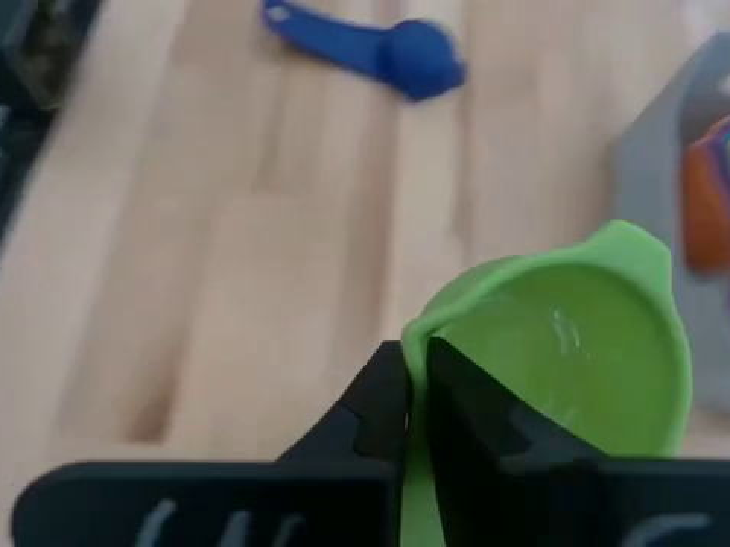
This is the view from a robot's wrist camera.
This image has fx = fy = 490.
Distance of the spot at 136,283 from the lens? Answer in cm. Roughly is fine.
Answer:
23 cm, roughly.
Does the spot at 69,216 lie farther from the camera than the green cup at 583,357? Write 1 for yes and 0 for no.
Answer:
1
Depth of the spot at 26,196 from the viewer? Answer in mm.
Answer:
The depth is 235 mm.
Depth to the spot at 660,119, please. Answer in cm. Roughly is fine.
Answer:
28 cm or so.
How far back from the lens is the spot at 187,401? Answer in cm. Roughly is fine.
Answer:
Roughly 22 cm from the viewpoint.
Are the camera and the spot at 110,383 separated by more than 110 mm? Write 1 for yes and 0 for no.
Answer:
1
